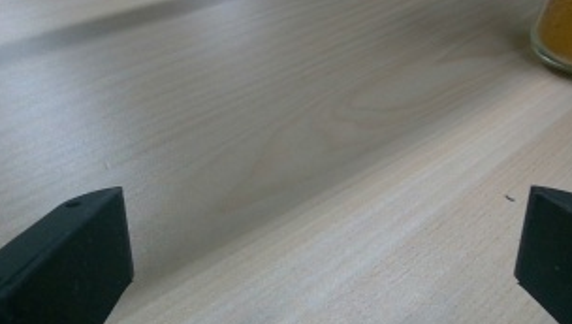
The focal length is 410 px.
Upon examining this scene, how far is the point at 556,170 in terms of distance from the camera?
19.4cm

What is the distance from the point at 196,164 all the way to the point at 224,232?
0.045 metres

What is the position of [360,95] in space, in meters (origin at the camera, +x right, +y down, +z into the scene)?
(0.044, -0.039, 0.242)

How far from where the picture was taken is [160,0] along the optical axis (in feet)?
1.140

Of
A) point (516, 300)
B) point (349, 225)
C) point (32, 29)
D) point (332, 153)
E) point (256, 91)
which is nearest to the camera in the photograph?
point (516, 300)

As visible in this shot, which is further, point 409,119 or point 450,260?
point 409,119

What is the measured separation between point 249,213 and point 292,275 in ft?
0.116

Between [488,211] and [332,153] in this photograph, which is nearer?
[488,211]

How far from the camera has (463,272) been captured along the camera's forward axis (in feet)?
0.504

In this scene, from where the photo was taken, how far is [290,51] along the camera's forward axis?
281 mm

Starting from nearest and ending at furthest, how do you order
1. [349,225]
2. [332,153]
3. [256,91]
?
[349,225], [332,153], [256,91]

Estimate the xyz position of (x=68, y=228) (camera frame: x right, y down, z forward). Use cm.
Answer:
(-3.9, 1.2, 7.4)

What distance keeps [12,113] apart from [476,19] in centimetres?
32.7

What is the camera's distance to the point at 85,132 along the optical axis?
0.218m

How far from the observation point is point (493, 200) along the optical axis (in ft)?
0.591

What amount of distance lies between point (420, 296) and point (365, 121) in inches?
4.10

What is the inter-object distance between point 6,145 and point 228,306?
15.1 cm

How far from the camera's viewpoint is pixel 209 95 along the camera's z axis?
243mm

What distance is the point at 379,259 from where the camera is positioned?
6.23 inches

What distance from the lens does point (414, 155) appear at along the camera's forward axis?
203 millimetres

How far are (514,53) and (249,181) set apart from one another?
0.212m

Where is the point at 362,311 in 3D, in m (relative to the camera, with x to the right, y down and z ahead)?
(0.027, 0.053, 0.142)
